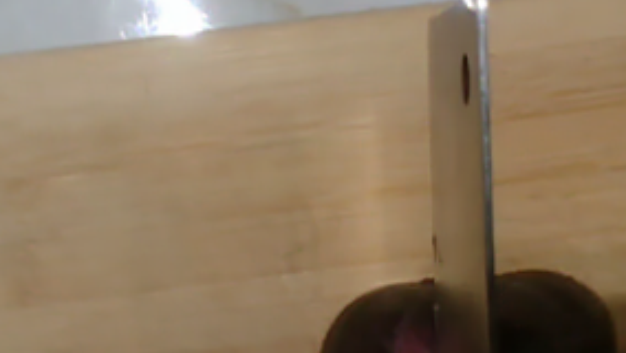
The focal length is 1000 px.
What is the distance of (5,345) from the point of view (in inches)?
12.28

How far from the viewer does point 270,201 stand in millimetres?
312

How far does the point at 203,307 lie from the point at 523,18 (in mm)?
135

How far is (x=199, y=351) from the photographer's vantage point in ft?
1.027

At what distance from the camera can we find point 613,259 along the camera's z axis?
1.031 feet

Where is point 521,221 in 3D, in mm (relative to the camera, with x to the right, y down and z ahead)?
(65, 14, 313)

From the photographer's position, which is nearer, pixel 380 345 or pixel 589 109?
pixel 380 345

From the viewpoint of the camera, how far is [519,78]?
0.312m

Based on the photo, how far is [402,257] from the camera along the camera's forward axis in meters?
0.313

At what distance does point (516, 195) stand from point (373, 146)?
47 mm

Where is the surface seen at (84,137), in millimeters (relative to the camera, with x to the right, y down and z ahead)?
(-71, -12, 310)

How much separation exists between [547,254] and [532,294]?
2.3 cm

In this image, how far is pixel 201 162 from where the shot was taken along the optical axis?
0.312 meters

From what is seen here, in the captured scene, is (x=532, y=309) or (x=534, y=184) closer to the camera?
(x=532, y=309)

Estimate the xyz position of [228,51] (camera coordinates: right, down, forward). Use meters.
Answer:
(-0.026, -0.039, 0.311)

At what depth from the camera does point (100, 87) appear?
0.310 m

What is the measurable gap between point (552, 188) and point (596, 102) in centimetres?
3.0

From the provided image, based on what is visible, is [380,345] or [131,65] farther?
[131,65]

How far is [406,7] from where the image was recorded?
313 millimetres

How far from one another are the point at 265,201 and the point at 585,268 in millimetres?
102

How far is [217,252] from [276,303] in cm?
2.5
